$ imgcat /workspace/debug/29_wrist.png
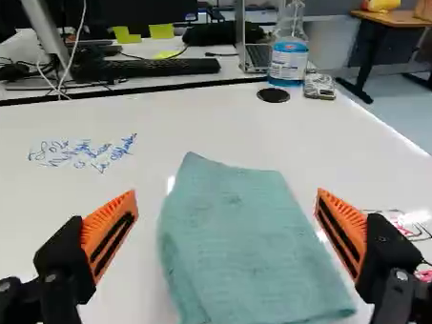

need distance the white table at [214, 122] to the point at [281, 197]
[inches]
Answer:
9.6
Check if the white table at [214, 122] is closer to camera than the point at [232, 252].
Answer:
No.
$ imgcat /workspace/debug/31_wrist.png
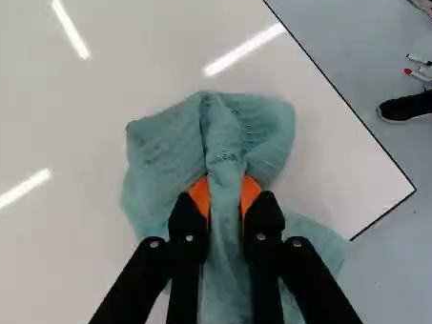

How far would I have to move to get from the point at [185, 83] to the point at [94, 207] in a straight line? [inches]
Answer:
5.8
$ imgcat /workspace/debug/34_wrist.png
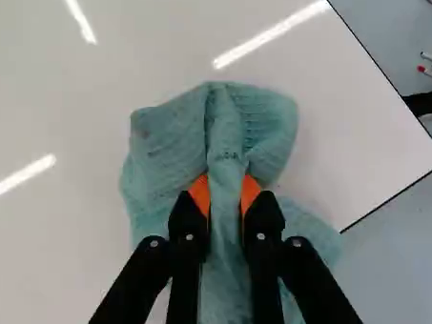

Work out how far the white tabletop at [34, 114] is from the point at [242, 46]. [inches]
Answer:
8.6
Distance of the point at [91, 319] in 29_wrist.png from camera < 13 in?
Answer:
Yes.
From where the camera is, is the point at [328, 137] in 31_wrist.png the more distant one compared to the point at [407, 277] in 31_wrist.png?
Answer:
No.
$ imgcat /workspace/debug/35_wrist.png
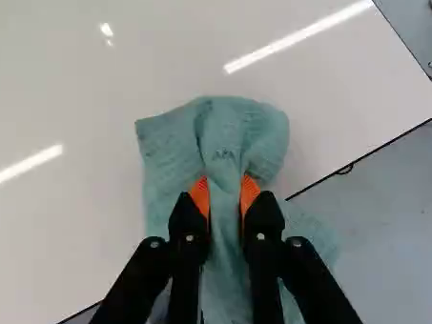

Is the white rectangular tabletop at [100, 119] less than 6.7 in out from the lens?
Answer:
No.
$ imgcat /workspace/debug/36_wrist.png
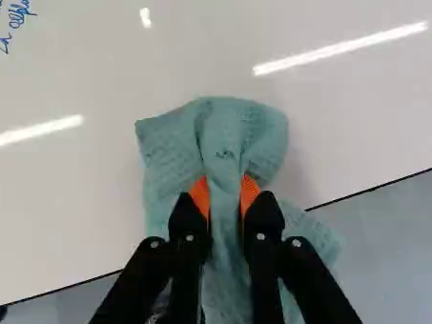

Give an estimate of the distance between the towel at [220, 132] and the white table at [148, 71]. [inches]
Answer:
5.6
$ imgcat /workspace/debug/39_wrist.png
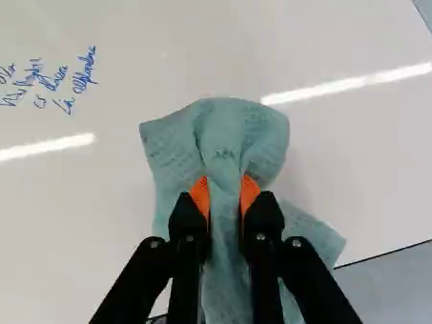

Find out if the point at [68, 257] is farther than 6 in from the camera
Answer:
Yes.
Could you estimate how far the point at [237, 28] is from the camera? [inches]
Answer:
14.0
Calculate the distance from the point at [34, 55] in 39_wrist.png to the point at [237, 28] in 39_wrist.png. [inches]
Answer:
12.7
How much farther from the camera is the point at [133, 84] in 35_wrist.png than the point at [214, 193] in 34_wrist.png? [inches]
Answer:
4.8
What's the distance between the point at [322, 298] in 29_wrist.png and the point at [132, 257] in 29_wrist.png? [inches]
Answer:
8.2
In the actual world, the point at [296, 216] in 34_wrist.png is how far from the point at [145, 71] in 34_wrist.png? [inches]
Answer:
7.7
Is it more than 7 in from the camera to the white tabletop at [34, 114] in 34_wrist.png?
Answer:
Yes.
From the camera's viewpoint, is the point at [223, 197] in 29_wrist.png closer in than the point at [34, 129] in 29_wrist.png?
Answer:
Yes.
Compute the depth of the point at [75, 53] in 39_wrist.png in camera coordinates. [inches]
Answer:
13.8
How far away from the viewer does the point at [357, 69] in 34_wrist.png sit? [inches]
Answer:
8.5
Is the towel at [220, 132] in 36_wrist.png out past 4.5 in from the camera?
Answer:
Yes.
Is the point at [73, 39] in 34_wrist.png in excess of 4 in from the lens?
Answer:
Yes.
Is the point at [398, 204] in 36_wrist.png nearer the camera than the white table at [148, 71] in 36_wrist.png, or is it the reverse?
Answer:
white table at [148, 71] in 36_wrist.png
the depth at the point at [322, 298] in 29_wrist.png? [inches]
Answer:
9.1
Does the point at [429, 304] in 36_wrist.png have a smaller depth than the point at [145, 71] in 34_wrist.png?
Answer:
No.
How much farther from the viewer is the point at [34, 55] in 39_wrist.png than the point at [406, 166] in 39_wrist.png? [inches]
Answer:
1.9
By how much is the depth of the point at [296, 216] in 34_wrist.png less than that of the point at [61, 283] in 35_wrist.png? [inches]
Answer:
2.2
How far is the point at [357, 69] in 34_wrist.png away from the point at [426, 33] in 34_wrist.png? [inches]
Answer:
51.0
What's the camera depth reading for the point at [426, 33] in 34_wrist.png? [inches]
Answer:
39.8
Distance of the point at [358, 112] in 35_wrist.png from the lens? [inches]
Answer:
9.8
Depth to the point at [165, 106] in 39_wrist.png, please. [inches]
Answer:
13.0
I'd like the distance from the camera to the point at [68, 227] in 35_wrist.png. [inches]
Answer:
9.7
